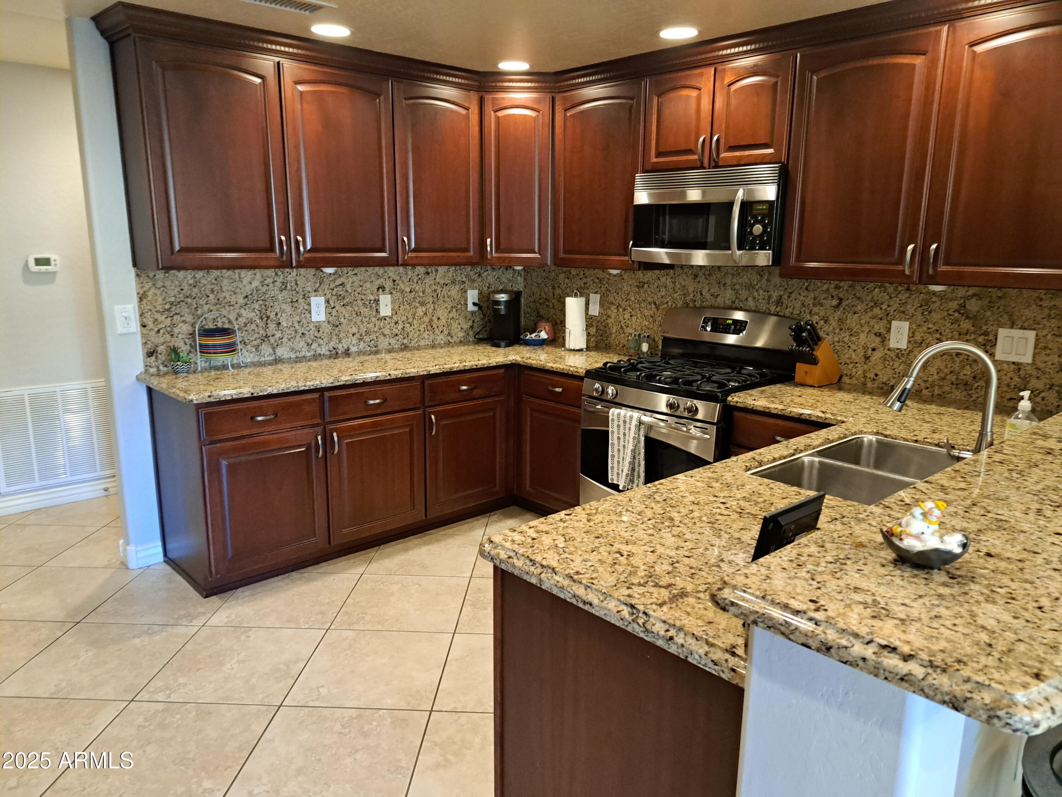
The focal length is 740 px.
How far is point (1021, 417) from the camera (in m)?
2.105
